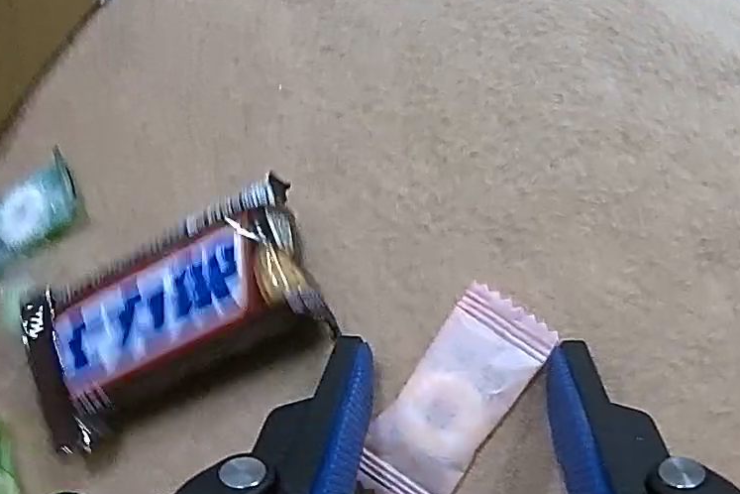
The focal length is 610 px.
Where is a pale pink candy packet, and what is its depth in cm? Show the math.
Location: (488, 348)
Opposite edges: (411, 376), (491, 432)
Span in pixels = sqrt((491 - 411)^2 + (432 - 376)^2) = 98 px
Physical span: about 2.0 cm
Distance from the camera = focal length * physical span / span in pixels = 610 * 2.0 / 98 = 12.4 cm
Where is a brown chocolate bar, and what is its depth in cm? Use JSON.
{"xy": [109, 344], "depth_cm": 11.3}
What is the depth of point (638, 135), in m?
0.145
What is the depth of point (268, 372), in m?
0.126
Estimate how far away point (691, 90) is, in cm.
14.9
